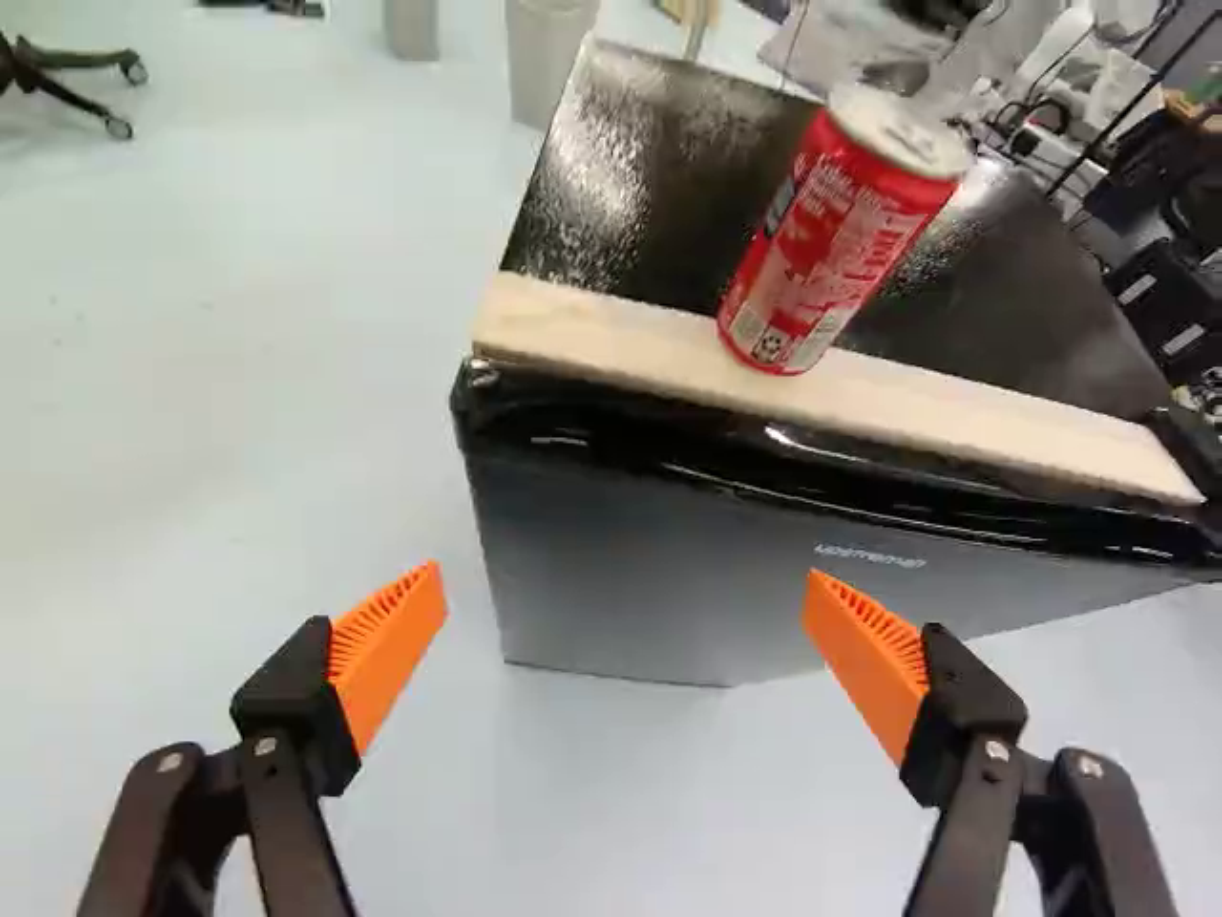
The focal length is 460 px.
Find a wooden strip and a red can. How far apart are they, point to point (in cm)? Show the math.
Wooden strip: pixel (611, 346), depth ≈ 23.2 cm
Red can: pixel (841, 235), depth ≈ 16.7 cm
Offset across the image ≈ 8.9 cm
Depth offset = 23.2 - 16.7 = 6.5 cm
Distance = sqrt(offset across the image^2 + depth offset^2) = sqrt(8.9^2 + 6.5^2) = 11.0 cm
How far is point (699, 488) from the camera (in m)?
0.236
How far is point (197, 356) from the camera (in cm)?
101.7
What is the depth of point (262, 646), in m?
0.781
